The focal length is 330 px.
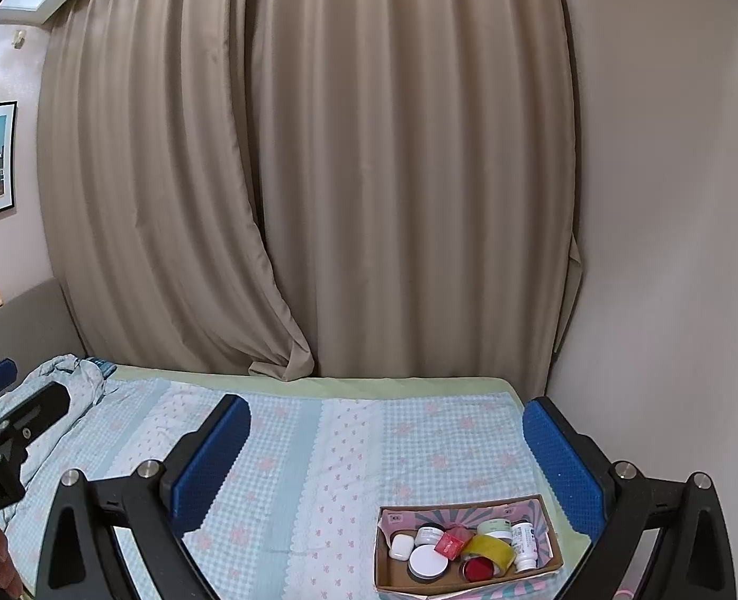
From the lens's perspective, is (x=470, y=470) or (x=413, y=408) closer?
(x=470, y=470)

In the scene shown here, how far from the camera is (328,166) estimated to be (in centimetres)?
85.0

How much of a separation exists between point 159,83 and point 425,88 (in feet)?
2.857

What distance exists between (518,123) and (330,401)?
0.971 metres

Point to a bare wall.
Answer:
(675, 262)

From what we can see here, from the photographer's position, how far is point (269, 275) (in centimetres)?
91.1

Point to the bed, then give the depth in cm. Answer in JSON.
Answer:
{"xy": [304, 463], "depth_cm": 72.9}

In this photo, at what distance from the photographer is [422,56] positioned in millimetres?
718

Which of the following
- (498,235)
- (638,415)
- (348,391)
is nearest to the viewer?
(638,415)

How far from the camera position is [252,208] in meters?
0.867

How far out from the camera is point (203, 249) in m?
0.956

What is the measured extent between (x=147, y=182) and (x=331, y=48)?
2.440ft

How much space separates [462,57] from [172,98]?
90.3cm

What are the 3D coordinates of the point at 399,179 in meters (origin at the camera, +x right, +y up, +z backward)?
(0.082, 0.330, -0.849)

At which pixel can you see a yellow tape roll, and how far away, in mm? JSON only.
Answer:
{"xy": [489, 548], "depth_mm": 407}

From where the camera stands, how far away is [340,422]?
0.858 m

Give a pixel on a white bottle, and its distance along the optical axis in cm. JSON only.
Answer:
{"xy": [523, 537], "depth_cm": 43.7}

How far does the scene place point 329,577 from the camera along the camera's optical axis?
17.61 inches

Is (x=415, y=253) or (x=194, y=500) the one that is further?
(x=415, y=253)

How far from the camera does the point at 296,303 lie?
3.379 feet

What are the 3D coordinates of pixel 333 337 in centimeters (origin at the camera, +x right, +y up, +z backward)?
(-11.6, -12.2, -105.1)

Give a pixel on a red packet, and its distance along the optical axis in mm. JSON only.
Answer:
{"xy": [450, 544], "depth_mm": 426}

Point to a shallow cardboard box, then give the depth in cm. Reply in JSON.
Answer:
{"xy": [554, 533], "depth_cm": 39.0}
